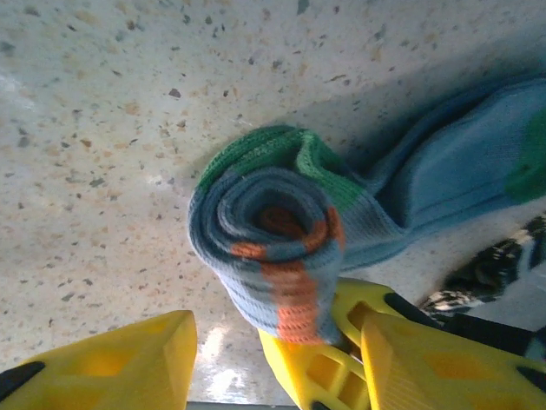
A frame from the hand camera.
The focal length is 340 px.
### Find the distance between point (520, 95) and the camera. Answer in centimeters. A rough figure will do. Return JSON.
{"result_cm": 12}

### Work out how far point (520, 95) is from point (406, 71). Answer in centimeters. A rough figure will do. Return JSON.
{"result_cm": 5}

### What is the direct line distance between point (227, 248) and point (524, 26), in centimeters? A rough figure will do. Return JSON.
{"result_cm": 13}

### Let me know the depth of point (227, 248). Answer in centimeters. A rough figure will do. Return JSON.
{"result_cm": 9}

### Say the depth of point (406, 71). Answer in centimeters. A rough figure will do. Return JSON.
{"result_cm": 11}

